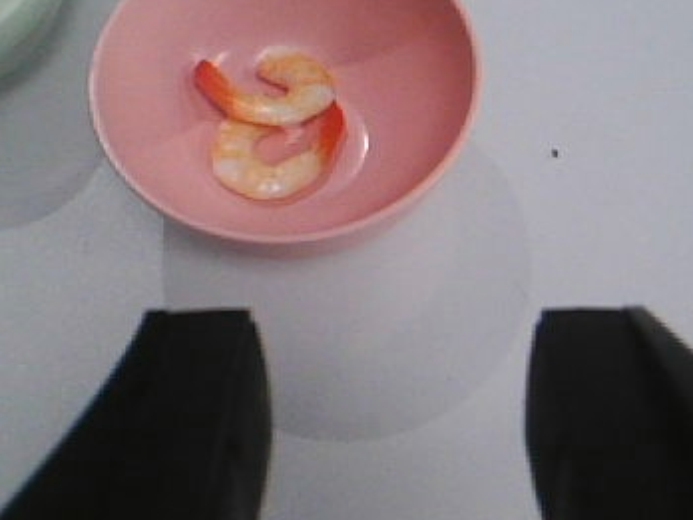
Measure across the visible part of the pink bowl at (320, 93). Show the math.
Real span ≈ 13.2 cm
Edge pixels: (109, 23), (462, 141)
Span in the image = √((462 − 109)² + (141 − 23)²) = 372 px
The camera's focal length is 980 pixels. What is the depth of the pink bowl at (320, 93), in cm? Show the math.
Depth = focal length × real span / span in the image = 980 × 13.2 / 372 = 34.8 cm
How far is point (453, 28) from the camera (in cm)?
35.6
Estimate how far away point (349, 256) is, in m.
0.365
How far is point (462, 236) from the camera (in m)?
0.369
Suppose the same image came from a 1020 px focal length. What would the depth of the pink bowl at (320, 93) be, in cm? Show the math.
Depth = focal length × real span / span in the image = 1020 × 13.2 / 372 = 36.2 cm
